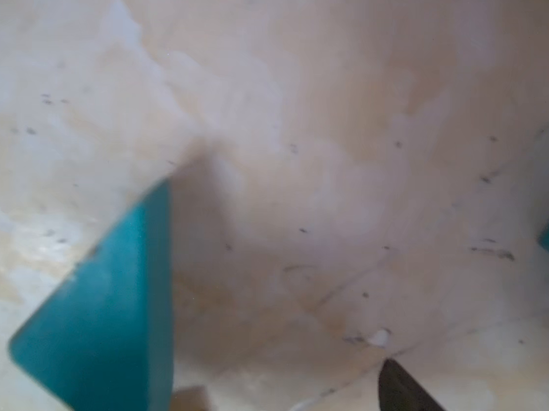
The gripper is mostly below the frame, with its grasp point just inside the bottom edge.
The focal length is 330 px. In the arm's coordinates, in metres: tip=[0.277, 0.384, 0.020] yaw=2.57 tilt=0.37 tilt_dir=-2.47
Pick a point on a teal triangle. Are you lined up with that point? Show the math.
Teal triangle: pixel (106, 342)
Where the gripper would land: (250, 367)
Gap right in the image: about -0.033 m
Gap up in the image: about 0.026 m
Image right, in the arm's axes = (cos(yaw), sin(yaw)) = (cos(2.57), sin(2.57)) = (-0.841, 0.541)
Image up, in the arm's axes = (-sin(yaw), cos(yaw)) = (-0.541, -0.841)
Move = gap right * image right + gap up * image up = -0.033 * (-0.841, 0.541) + 0.026 * (-0.541, -0.841) = (0.014, -0.040) m
Target = tip + move = (0.277, 0.384) + (0.014, -0.040) = (0.291, 0.344) m
Length of the move = sqrt(0.014^2 + (-0.040)^2) = 0.042 m
Lined up (within 0.02 m)? 0.042 >= 0.02, so no
